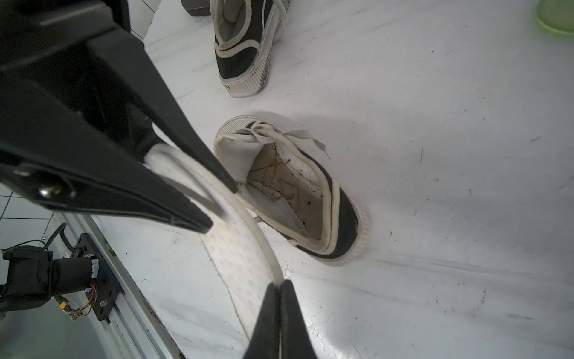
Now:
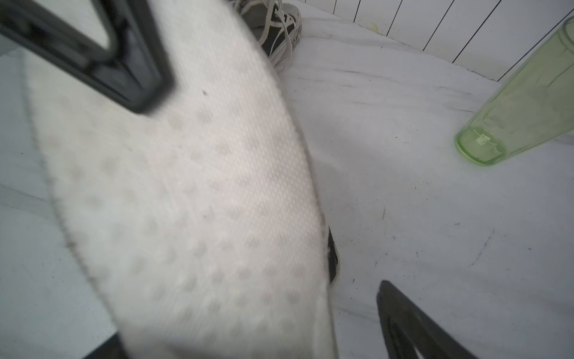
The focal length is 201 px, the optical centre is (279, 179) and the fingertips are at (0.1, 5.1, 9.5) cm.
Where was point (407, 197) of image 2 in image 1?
[454, 125]
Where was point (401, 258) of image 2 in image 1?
[448, 199]
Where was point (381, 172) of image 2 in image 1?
[415, 106]
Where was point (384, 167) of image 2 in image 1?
[418, 98]
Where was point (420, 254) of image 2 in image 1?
[473, 190]
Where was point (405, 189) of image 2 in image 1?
[450, 116]
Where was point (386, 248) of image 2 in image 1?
[427, 193]
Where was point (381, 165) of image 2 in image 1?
[413, 97]
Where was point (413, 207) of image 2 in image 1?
[463, 136]
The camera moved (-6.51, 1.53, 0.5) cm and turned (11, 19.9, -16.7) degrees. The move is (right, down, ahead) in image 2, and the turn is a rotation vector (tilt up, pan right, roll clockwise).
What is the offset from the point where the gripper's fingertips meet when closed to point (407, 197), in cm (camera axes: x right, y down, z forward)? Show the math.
Match in image 1: (454, 125)
Lens distortion: small
Corrected for the turn = (454, 125) rotated by (-11, -19.9, 16.7) degrees = (357, 204)
Parallax in x = 357 - 407 = -50 px
Pixels from centre = 357 - 279 = 78 px
Depth = (focal length × move right - pixels from centre × move ahead) / parallax = (201 × (-6.51) - 78 × 0.5) / (-50) = (-1308.51 - 39) / (-50) = -1347.51 / (-50) = 27.0 cm
Right of the camera ≈ 17.4 cm
Down from the camera ≈ 2.3 cm
Offset = (right, down, depth) - fingertips = (17.4, 2.3, 27.0) - (0.1, 5.1, 9.5) = (17.3, -2.8, 17.5) cm
Between the fingers? no
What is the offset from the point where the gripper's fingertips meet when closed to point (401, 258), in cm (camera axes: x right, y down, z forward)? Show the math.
Match in image 1: (448, 199)
Lens distortion: small
Corrected for the turn = (448, 199) rotated by (-11, -19.9, 16.7) degrees = (343, 264)
Parallax in x = 343 - 401 = -58 px
Pixels from centre = 343 - 279 = 64 px
Depth = (focal length × move right - pixels from centre × move ahead) / parallax = (201 × (-6.51) - 64 × 0.5) / (-58) = (-1308.51 - 32) / (-58) = -1340.51 / (-58) = 23.1 cm
Right of the camera ≈ 14.1 cm
Down from the camera ≈ 8.5 cm
Offset = (right, down, depth) - fingertips = (14.1, 8.5, 23.1) - (0.1, 5.1, 9.5) = (14.0, 3.4, 13.6) cm
Between the fingers? no
